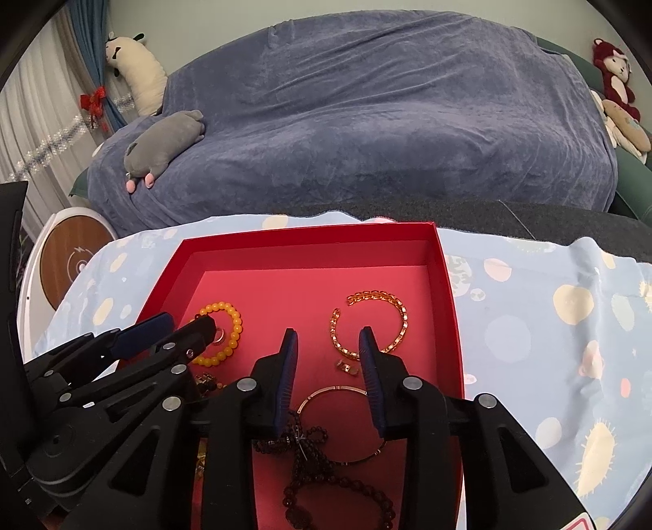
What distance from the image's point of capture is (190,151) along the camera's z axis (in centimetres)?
84.1

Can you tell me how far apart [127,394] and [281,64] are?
1.223m

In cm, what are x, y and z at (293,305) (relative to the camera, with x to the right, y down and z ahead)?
(-2.9, 2.7, 21.2)

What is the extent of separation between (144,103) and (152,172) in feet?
2.825

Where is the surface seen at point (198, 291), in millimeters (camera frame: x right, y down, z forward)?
(-138, 18, 246)

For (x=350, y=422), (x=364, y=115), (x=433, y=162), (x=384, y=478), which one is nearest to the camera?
(x=384, y=478)

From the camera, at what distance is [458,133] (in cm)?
55.5

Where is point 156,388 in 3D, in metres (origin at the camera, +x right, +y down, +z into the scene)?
(-0.060, 0.040, 0.067)

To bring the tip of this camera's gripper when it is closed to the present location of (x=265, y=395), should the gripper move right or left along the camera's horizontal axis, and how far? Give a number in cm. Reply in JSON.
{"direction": "left", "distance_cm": 2.2}

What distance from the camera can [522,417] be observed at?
0.111 meters

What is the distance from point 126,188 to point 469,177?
1.262 m

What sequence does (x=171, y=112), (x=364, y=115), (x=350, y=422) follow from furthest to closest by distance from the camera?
(x=171, y=112) → (x=364, y=115) → (x=350, y=422)

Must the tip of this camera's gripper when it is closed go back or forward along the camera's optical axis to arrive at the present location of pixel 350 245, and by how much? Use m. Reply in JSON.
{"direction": "forward", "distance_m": 0.078}

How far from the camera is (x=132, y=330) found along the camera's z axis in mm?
123

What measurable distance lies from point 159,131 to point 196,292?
983 millimetres

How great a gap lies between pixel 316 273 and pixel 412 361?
0.377 ft

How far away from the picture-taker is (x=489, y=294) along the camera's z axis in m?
0.181

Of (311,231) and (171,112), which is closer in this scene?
(311,231)

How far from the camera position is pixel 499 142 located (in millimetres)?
526

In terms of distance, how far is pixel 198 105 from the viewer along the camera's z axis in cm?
97.8

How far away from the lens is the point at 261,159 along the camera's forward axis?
26.44 inches

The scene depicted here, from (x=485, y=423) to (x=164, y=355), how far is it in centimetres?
12.7

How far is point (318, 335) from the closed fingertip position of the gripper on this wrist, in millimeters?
61

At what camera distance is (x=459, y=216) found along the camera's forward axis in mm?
253

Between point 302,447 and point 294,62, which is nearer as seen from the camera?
point 302,447

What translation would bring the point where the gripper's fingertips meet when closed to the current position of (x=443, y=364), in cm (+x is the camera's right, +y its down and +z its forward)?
(7.0, 1.9, 0.8)

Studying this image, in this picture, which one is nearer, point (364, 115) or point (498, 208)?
point (498, 208)
